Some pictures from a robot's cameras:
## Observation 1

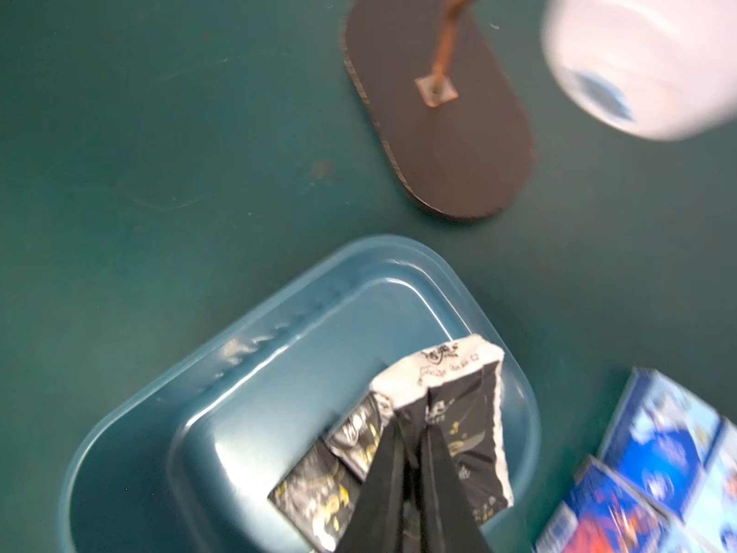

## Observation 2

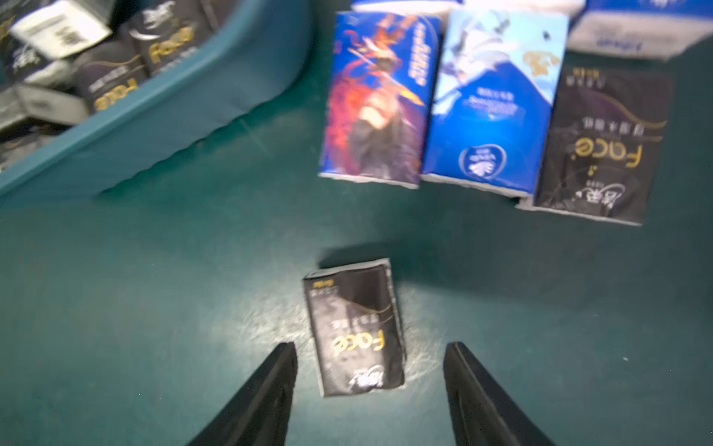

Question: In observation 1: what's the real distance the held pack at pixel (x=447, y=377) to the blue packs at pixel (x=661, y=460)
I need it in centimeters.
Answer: approx 23.8 cm

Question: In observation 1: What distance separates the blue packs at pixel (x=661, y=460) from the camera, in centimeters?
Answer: It's roughly 20.6 cm from the lens.

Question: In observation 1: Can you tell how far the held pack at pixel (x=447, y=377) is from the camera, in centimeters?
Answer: Somewhere near 9.5 cm.

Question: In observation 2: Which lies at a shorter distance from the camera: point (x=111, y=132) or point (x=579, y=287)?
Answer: I'd say point (x=111, y=132).

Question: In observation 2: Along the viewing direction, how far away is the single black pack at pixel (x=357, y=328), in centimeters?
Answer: I'd estimate 13.5 cm.

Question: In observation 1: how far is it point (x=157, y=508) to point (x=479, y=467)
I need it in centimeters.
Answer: Looks like 21.6 cm.

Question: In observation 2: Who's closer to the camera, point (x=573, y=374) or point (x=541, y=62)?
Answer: The closer one is point (x=541, y=62).

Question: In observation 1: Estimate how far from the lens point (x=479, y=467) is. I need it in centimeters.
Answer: Somewhere near 10.3 cm.

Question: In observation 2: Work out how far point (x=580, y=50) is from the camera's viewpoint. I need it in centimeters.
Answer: Somewhere near 13.2 cm.

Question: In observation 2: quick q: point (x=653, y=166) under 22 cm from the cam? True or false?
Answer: True

